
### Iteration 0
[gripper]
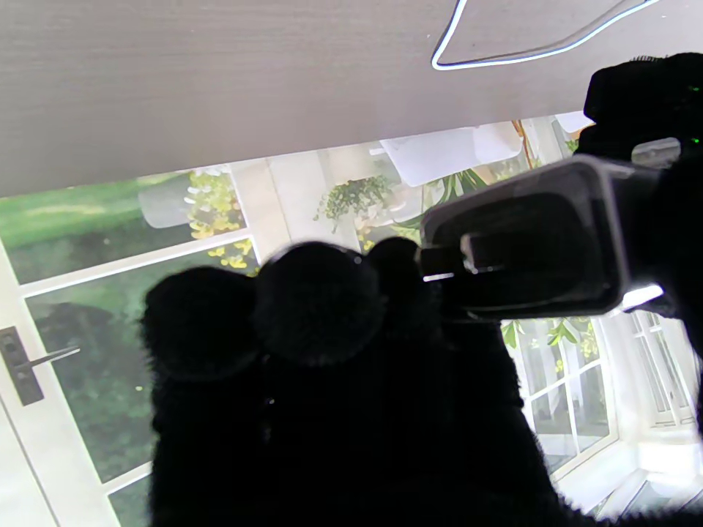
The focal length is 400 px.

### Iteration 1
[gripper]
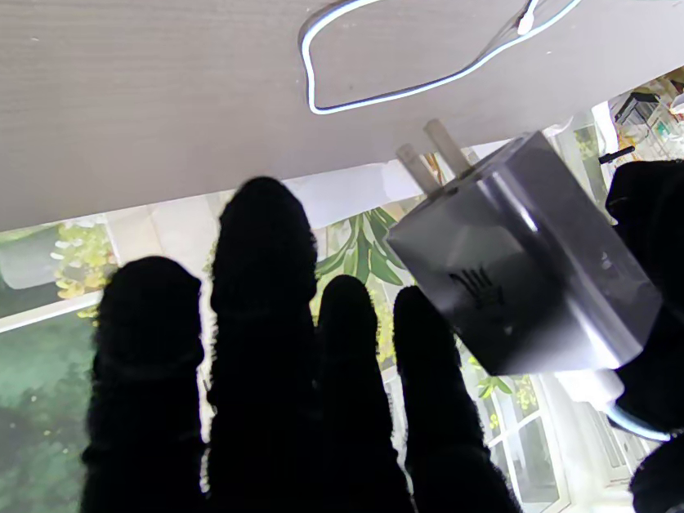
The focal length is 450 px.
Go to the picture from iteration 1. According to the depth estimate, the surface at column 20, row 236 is 40.6 cm from the camera.
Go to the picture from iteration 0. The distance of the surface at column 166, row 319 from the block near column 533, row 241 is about 7.2 cm.
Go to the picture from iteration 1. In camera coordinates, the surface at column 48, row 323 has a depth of 41.1 cm.
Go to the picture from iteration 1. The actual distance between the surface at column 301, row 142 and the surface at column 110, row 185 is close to 17.6 cm.
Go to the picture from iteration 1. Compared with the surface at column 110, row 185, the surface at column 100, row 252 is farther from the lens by 6.4 cm.
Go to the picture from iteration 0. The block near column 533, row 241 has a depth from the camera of 8.1 cm.
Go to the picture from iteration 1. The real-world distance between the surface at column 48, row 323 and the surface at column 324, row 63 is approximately 34.7 cm.
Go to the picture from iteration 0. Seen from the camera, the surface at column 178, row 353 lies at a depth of 7.1 cm.
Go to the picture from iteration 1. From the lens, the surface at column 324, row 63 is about 28.3 cm away.
